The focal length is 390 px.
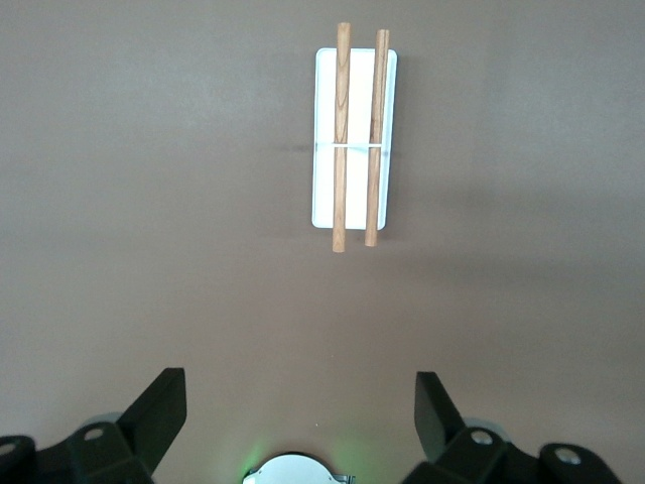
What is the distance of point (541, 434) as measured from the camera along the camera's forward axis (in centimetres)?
65.5

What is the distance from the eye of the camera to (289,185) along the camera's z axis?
0.564 m

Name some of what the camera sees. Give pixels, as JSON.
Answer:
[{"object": "rack", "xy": [353, 141]}]

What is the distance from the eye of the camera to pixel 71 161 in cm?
56.8

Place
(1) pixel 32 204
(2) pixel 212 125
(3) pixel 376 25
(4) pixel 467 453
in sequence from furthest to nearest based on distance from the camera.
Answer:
(1) pixel 32 204 > (2) pixel 212 125 > (3) pixel 376 25 > (4) pixel 467 453

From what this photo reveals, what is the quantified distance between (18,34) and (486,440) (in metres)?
0.709

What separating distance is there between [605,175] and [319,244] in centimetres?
41.3

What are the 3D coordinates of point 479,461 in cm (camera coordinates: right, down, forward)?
(3.8, 5.3, 9.5)

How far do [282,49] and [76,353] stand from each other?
0.589m

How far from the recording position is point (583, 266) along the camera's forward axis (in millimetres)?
577

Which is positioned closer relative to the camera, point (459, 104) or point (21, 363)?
point (459, 104)

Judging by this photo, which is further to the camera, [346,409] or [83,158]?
[346,409]

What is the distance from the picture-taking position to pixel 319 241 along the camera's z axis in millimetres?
585

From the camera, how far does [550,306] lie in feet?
1.953

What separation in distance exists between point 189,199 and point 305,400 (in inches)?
14.96

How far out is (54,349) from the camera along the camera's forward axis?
25.71 inches

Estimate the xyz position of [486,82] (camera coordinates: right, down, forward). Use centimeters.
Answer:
(21.4, -21.8, 51.6)

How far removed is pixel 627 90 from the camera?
1.677ft
